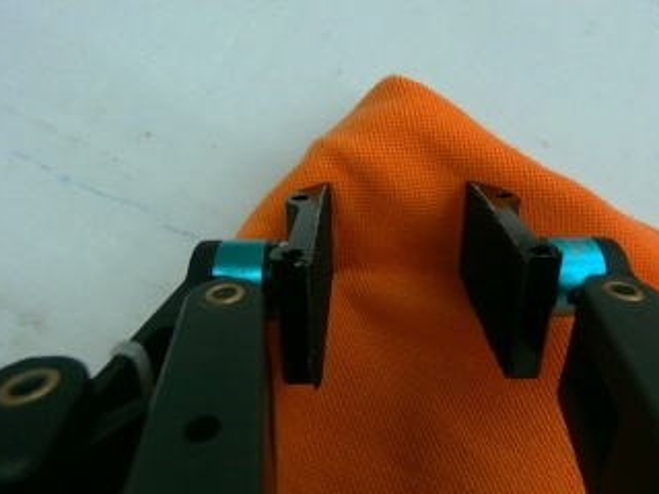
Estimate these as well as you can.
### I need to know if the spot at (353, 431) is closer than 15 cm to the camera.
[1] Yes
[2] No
[1]

